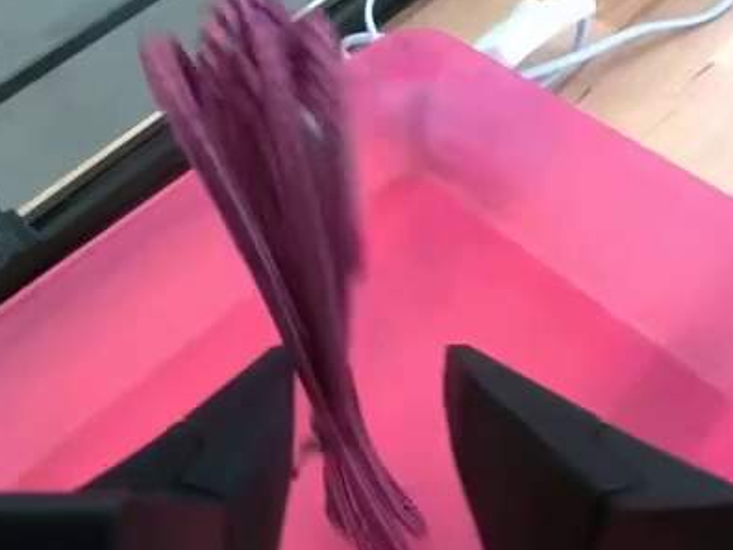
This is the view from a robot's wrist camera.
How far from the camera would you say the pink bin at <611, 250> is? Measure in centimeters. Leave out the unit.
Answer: 22.3
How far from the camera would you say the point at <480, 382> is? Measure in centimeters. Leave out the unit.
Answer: 9.0
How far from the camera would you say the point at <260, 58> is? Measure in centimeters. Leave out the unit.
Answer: 8.3
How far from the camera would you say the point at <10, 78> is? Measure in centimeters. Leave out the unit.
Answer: 169.8
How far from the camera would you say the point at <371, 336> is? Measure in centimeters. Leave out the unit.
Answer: 23.6
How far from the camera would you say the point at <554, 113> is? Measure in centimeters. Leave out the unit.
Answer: 20.4
